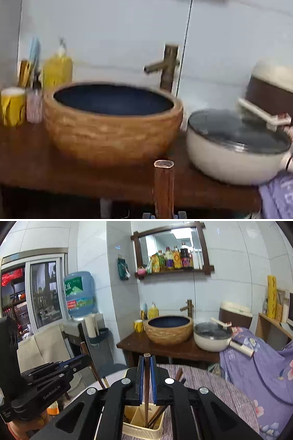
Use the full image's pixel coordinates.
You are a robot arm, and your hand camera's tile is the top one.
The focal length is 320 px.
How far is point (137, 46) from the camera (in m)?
1.055
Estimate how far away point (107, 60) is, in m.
1.068
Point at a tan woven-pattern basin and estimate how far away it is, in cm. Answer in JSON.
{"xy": [113, 126], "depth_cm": 70.2}
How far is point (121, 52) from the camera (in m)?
1.061
